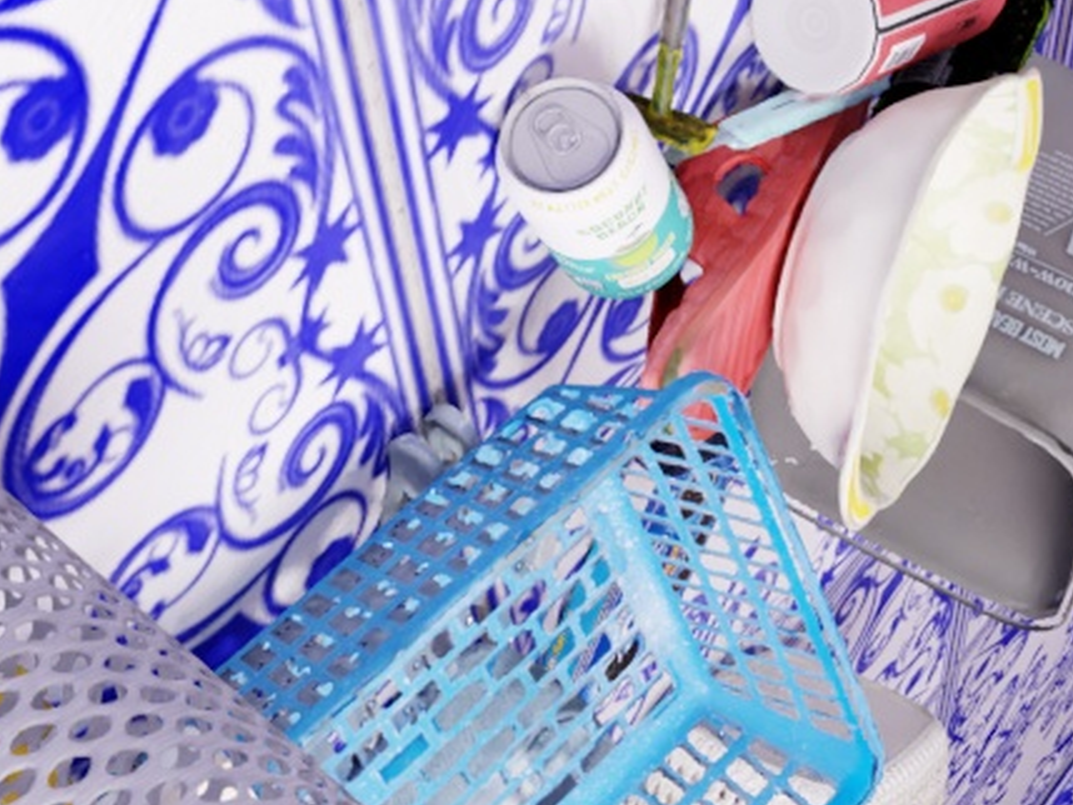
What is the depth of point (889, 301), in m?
0.937
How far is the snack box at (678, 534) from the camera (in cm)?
114.4
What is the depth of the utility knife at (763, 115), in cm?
92.6
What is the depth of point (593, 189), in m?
0.812
